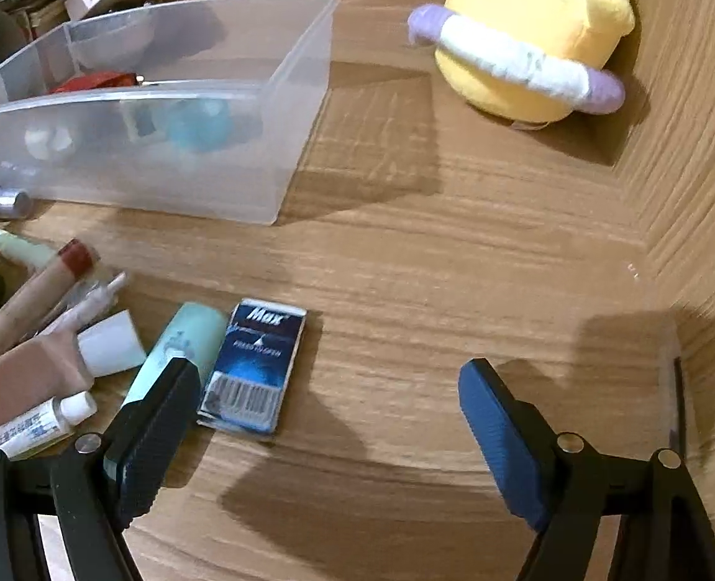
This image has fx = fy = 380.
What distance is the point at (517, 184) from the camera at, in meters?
About 0.213 meters.

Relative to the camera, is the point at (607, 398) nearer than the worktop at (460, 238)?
Yes.

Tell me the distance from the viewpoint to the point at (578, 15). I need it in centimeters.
About 14.8 centimeters.

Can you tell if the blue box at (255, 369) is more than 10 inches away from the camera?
No.

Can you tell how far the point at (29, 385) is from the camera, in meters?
About 0.099 meters.

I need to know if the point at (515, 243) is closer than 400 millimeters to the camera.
Yes.

